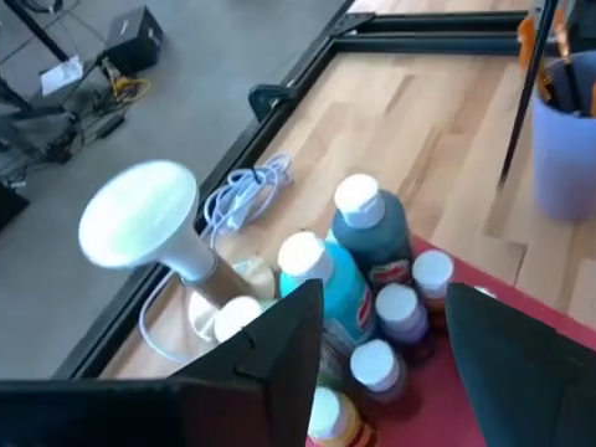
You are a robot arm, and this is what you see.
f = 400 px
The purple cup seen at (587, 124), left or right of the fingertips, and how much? I'd say 15.7cm right.
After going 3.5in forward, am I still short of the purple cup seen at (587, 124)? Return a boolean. True
